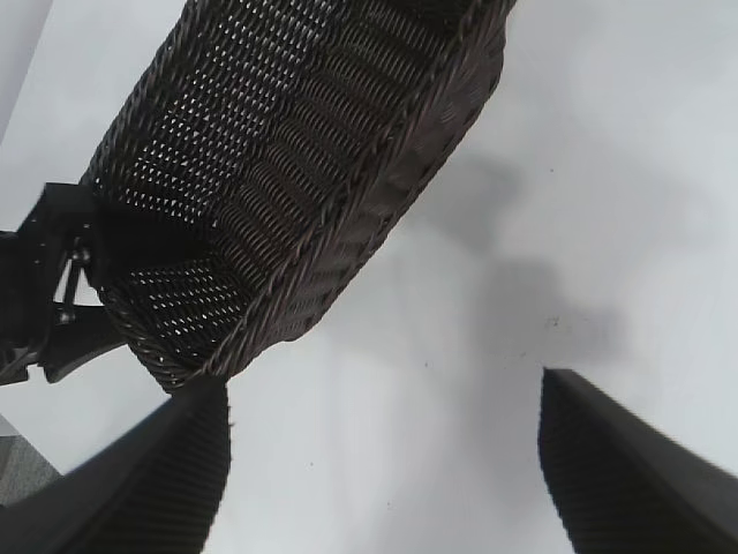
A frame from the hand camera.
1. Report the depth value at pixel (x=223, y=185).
About 0.426 meters.
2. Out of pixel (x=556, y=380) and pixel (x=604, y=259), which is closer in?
Pixel (x=556, y=380).
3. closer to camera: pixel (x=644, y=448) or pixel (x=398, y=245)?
Pixel (x=644, y=448).
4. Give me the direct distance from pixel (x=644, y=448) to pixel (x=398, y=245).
About 0.292 meters.
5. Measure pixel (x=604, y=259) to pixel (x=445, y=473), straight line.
About 0.143 meters.
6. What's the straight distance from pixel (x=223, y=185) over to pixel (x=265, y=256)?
About 0.065 meters.
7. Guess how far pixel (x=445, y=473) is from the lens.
About 0.324 meters.
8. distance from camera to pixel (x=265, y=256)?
About 0.405 meters.
